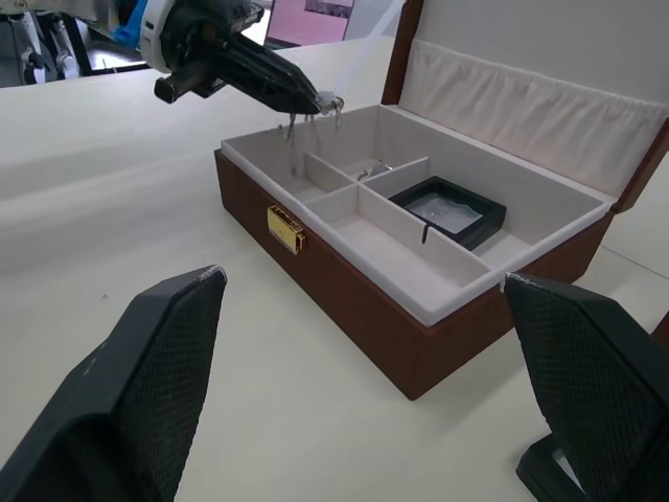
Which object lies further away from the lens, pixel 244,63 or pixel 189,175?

Pixel 189,175 is farther.

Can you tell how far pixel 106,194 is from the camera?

Estimated at 35.3 cm.

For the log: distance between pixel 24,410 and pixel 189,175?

About 23.3 cm, straight-line.

